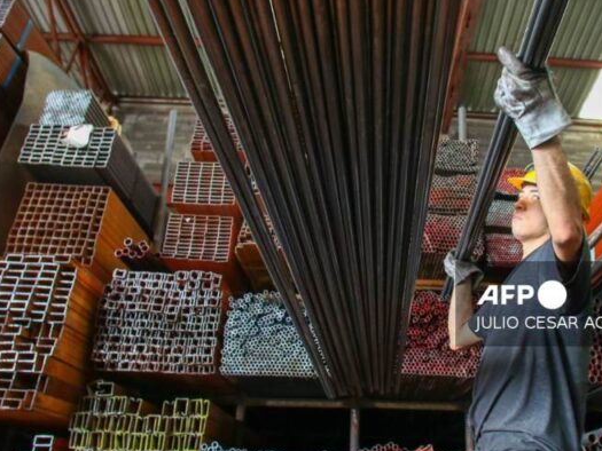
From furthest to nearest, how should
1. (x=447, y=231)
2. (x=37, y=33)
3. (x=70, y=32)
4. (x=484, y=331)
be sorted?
(x=70, y=32) → (x=37, y=33) → (x=447, y=231) → (x=484, y=331)

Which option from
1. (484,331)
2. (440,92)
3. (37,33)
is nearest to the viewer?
(440,92)

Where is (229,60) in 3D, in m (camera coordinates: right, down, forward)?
(-0.22, -0.54, 1.91)

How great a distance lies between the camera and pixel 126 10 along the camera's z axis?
31.0 feet

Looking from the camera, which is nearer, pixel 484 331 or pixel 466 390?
pixel 484 331

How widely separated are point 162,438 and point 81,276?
129cm

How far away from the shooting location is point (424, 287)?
5206 mm

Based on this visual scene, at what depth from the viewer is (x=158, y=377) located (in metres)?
4.65

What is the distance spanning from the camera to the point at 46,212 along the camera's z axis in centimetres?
505

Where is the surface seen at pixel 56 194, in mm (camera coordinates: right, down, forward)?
(-1971, -264, 5154)

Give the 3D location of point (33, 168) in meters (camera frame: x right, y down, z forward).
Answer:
(-2.22, -0.49, 5.33)

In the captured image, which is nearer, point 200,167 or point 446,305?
point 446,305

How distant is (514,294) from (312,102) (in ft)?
4.29

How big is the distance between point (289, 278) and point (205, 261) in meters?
1.95

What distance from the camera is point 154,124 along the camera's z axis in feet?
34.9

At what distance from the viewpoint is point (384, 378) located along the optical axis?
419 cm

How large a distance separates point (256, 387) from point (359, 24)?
3.64m

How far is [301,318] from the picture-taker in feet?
11.2

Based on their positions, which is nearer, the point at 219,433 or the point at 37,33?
the point at 219,433

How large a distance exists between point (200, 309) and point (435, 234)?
2074 millimetres

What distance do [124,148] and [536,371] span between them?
180 inches

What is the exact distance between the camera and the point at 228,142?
2.33 meters

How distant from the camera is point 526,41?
5.78 ft
